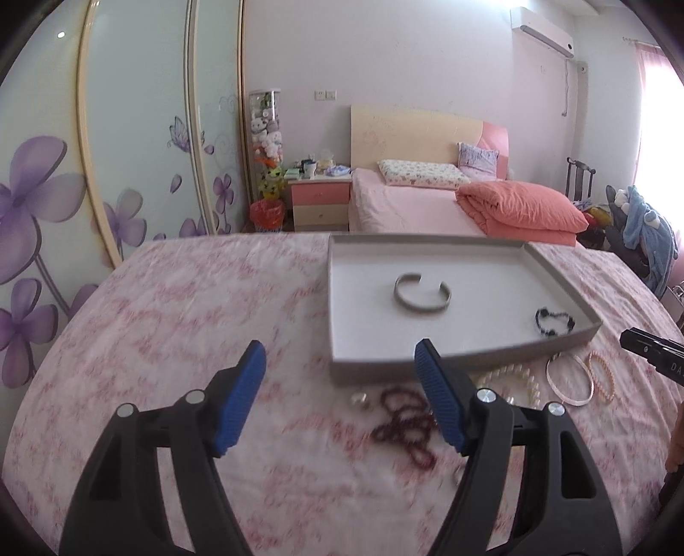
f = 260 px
Of the spot at pixel column 365, row 58 and the spot at pixel column 555, row 356, the shallower in depth is the spot at pixel column 555, row 356.
The distance from the camera to the spot at pixel column 386, row 146 is 192 centimeters.
The camera's distance to the spot at pixel column 280, row 428 comes out to 17 centimeters.
The distance from the camera to the spot at pixel column 518, row 113 minus the distance to the spot at pixel column 223, row 87 comes out to 40 centimeters.
Seen from the camera, the spot at pixel column 168, row 459 lies at a depth of 13 centimeters.
